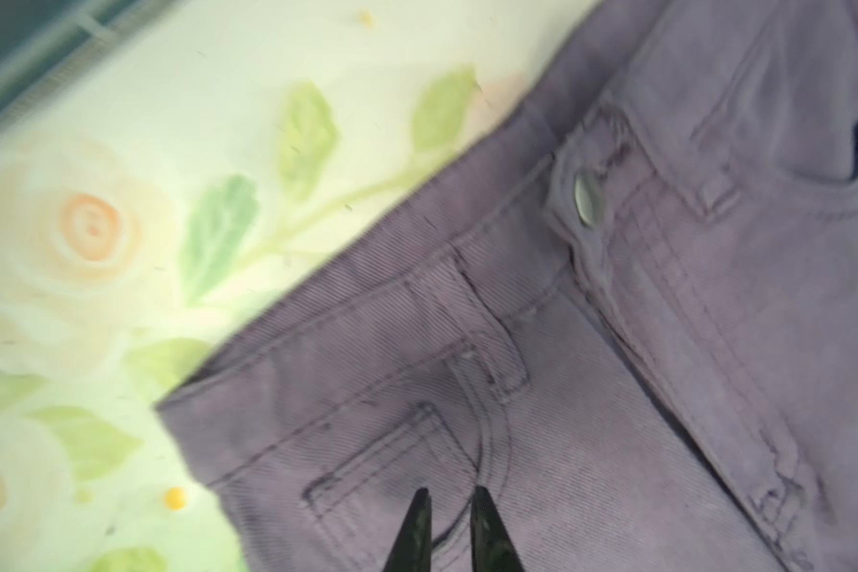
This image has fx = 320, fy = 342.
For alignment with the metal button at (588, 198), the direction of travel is right.
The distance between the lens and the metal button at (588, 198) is 11 cm.
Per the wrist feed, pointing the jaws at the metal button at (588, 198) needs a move up.
